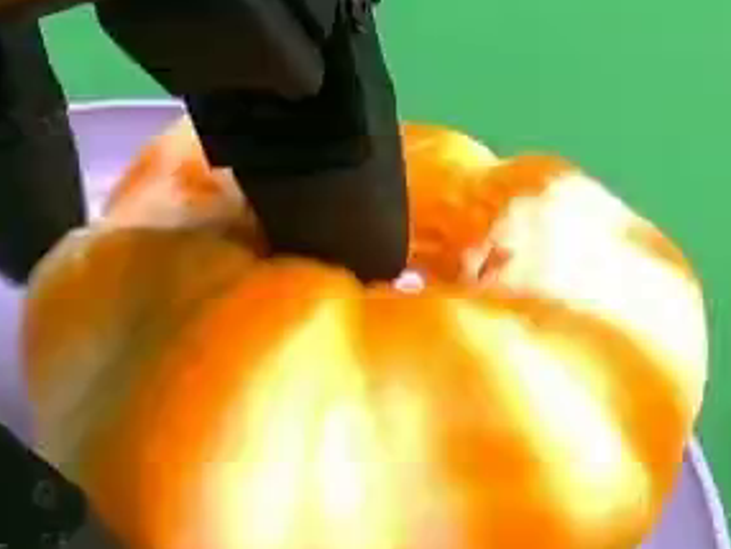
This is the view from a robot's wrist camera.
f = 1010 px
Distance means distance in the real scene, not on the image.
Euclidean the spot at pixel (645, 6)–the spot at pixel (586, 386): 36.1 cm.
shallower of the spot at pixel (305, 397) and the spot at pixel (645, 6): The spot at pixel (305, 397).
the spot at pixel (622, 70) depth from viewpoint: 40.7 cm.
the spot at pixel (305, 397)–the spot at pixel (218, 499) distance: 1.7 cm.
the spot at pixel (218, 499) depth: 11.9 cm.
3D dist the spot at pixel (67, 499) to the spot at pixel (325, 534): 3.3 cm.
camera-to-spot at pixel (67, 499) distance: 10.3 cm.
